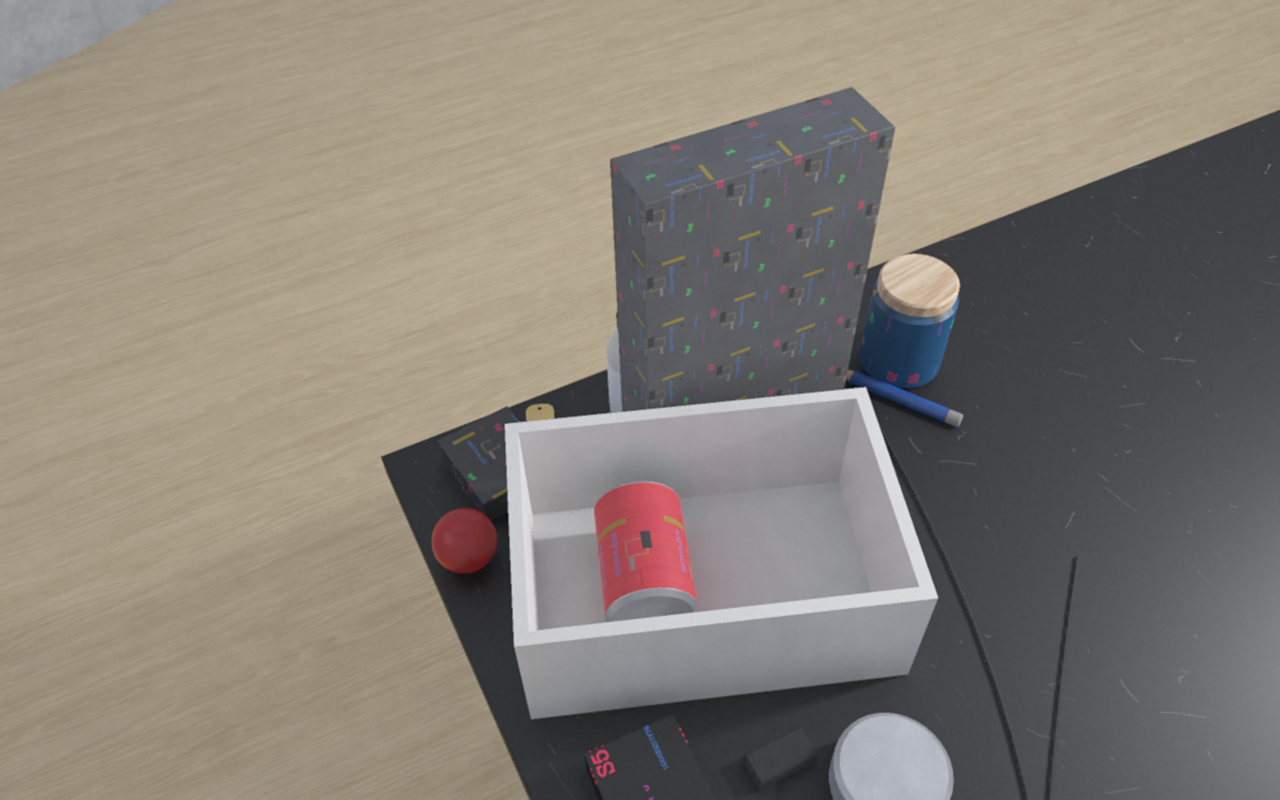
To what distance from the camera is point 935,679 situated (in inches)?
32.59

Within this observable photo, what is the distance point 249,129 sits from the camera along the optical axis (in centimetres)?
260.6

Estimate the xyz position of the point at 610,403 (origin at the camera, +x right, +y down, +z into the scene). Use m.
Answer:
(-0.028, 0.003, 0.990)

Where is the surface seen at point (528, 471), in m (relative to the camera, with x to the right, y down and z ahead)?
(-0.095, 0.061, 0.885)

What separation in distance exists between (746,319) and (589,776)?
0.373m

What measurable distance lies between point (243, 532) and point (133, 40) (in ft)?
5.816

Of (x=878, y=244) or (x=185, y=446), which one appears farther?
(x=878, y=244)

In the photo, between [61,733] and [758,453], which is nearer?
[758,453]

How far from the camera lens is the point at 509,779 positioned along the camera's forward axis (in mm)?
1533

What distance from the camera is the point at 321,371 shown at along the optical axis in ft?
6.787

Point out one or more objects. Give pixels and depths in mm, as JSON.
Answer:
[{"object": "can", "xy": [643, 553], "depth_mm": 818}, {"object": "marker", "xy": [904, 398], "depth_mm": 1003}]

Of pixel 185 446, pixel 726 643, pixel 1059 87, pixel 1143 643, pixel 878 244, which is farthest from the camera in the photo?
pixel 1059 87

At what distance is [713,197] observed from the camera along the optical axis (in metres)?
0.730

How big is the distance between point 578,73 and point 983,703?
2259 millimetres

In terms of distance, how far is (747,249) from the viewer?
30.86 inches

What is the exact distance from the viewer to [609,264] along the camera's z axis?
225.7 centimetres

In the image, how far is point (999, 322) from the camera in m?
1.083

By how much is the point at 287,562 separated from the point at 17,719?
1.481 feet
